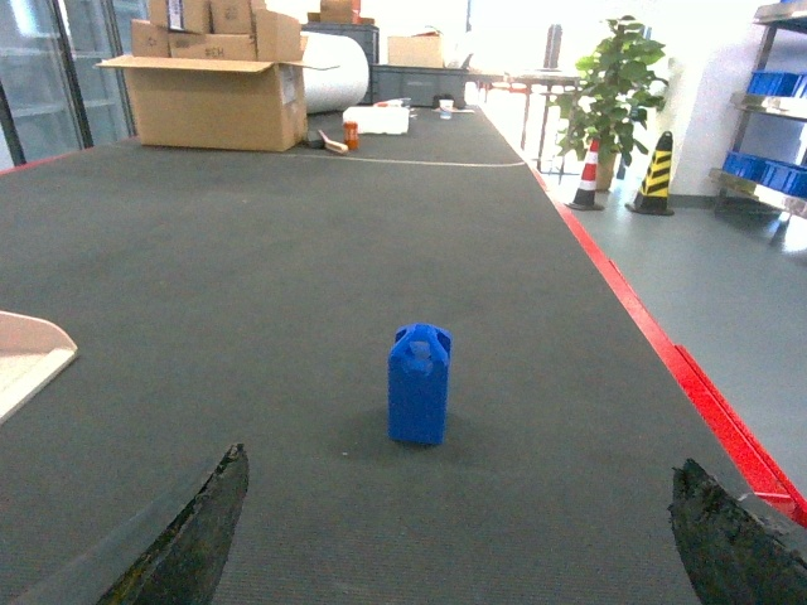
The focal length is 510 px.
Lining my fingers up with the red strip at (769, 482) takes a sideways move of 214 mm to the right.
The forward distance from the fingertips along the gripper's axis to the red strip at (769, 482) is 151 mm.
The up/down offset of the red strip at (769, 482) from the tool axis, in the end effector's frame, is 185 mm down.
